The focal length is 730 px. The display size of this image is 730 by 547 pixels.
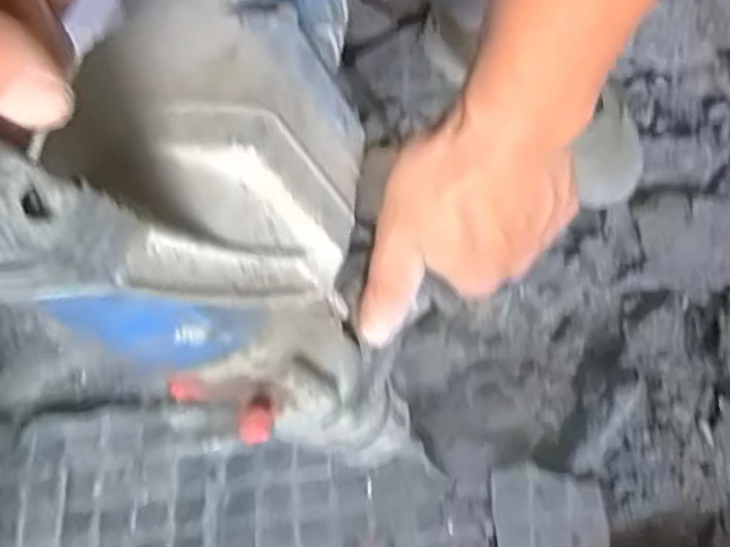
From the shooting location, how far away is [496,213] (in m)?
0.329

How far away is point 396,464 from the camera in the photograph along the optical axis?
56.5 centimetres

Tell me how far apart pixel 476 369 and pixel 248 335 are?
33.3 centimetres

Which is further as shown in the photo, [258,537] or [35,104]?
[258,537]

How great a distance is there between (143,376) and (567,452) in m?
0.349

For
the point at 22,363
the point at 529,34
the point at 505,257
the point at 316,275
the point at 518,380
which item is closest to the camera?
the point at 529,34

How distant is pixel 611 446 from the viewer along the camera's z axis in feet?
1.762

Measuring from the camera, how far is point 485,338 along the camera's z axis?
60.0cm

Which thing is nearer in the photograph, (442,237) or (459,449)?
(442,237)

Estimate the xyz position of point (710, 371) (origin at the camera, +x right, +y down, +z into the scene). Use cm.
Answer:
(27.3, 7.8, 54.5)

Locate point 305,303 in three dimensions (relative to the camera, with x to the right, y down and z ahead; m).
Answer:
(-0.023, 0.012, 0.311)

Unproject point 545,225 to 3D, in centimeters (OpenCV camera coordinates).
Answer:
(9.0, -2.4, 35.1)

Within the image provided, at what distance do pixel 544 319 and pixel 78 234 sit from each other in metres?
0.448

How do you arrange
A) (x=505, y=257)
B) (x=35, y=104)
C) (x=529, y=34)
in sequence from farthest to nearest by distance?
(x=505, y=257), (x=529, y=34), (x=35, y=104)

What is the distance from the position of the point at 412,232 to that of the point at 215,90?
11.0 cm

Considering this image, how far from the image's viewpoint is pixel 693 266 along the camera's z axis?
0.567m

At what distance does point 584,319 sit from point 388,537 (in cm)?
23.0

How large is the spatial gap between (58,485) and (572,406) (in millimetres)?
401

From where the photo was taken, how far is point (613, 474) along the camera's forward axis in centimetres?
54.4

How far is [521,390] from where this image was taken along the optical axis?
57.8 cm

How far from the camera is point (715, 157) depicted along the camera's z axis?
61.5 centimetres

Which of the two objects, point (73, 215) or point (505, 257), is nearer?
point (73, 215)

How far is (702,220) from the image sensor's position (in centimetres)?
57.3
